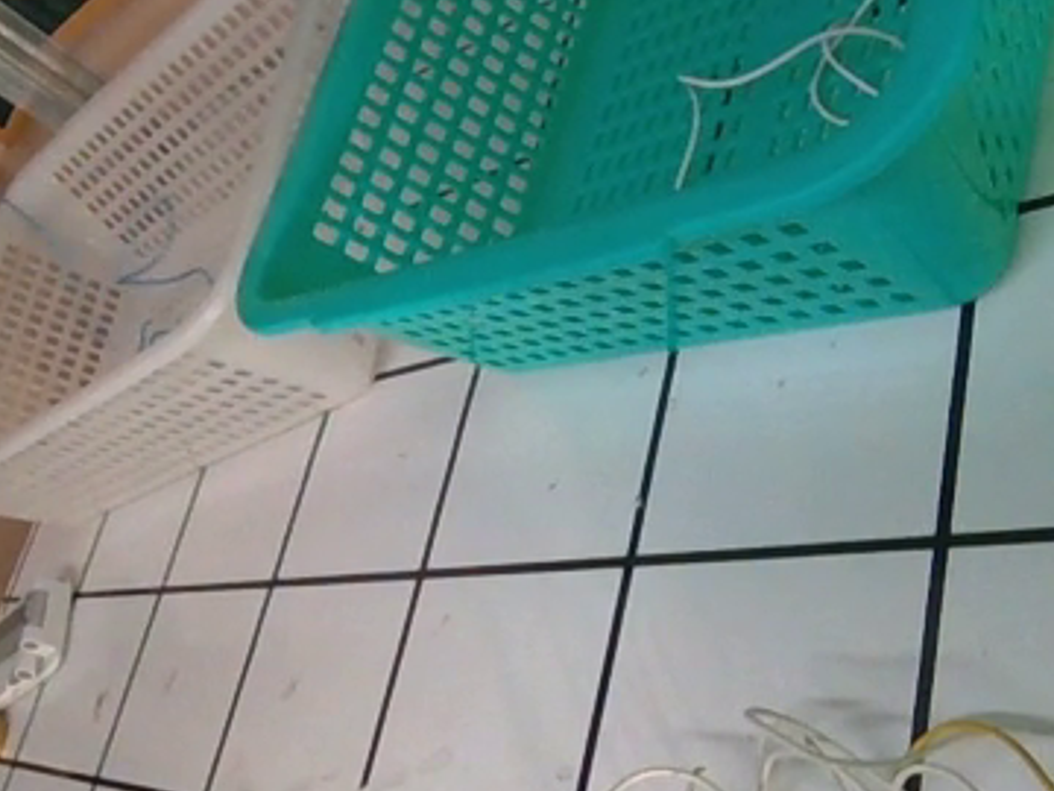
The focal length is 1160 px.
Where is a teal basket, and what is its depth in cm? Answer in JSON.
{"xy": [481, 203], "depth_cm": 46.3}
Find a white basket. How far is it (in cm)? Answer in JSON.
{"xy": [103, 270], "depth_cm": 77.6}
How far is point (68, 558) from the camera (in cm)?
70.3
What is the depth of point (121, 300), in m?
0.78
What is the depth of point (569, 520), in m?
0.40
